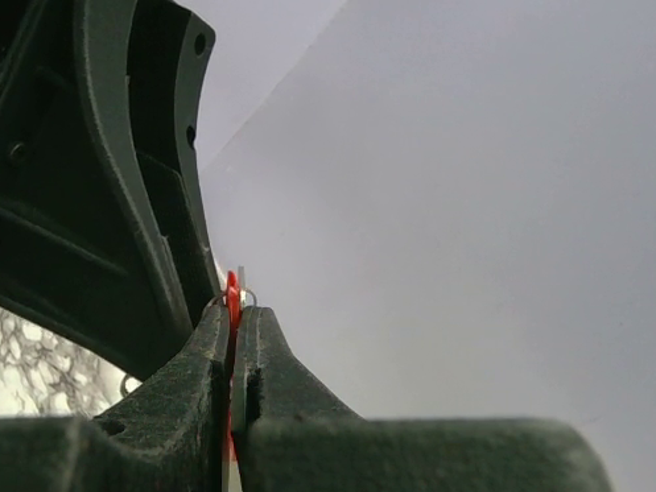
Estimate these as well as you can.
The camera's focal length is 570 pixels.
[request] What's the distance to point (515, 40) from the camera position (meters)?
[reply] It's 0.711m away.
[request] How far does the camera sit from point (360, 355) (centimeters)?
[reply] Approximately 77.4cm.
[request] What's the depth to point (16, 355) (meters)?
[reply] The depth is 0.519m.
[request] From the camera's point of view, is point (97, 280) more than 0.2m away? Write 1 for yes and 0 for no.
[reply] 0
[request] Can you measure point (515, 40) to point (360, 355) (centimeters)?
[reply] Around 43.8cm.
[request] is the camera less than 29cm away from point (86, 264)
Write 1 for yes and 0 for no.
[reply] 1
